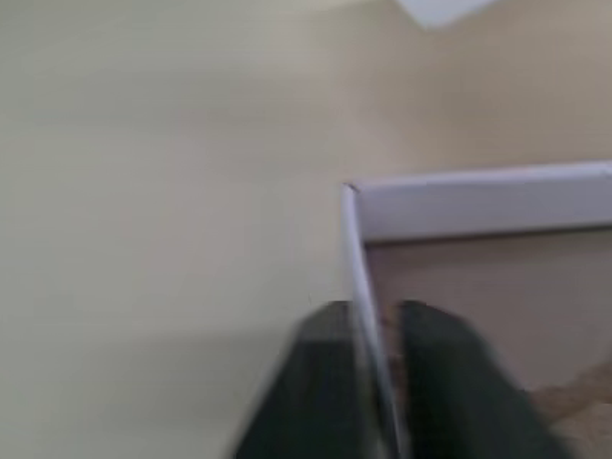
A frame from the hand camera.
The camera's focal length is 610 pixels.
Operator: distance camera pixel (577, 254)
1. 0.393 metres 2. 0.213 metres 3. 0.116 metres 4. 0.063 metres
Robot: 3.
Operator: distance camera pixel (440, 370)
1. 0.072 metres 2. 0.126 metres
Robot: 1.
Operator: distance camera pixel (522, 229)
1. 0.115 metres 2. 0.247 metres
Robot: 1.
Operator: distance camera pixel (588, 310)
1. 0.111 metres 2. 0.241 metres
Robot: 1.
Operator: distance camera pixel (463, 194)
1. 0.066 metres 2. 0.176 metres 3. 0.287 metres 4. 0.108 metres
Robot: 4.
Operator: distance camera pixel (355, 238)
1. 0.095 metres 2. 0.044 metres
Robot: 1.
